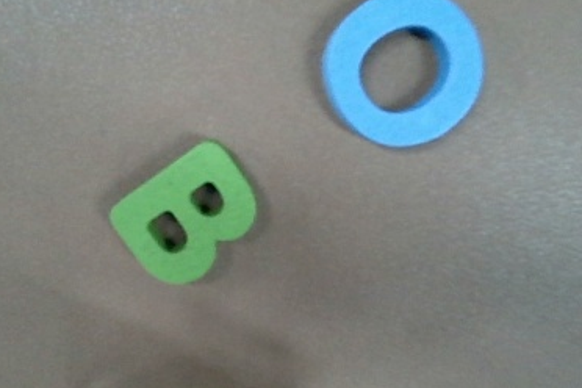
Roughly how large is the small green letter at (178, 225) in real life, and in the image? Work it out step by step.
Physical span ≈ 3.1 cm
Edge pixels: (135, 256), (245, 178)
Span in pixels = √((245 − 135)² + (256 − 178)²) = 135 px
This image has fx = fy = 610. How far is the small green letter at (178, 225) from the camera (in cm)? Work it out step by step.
Depth = focal length × physical span / span in pixels = 610 × 3.1 / 135 = 14.0 cm
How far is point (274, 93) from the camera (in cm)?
13.9
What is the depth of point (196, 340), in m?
0.152
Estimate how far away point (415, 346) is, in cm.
14.8
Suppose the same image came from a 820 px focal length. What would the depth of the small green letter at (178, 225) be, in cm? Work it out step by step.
Depth = focal length × physical span / span in pixels = 820 × 3.1 / 135 = 18.8 cm
